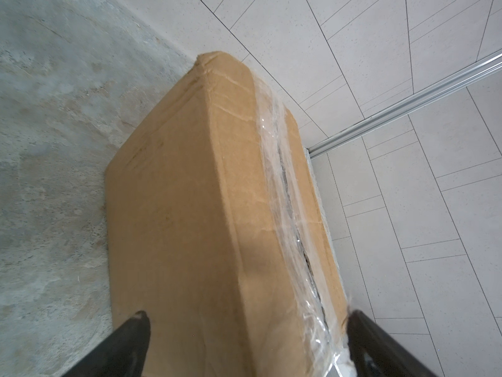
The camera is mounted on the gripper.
Looking at the image, how far left or right of the fingertips is the small brown cardboard express box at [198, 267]? Give it in millimeters. Roughly is fine.
=> left 26 millimetres
How far does the hand have to reach forward to get level with the small brown cardboard express box? Give it in millimeters. Roughly is fine.
=> 25 millimetres
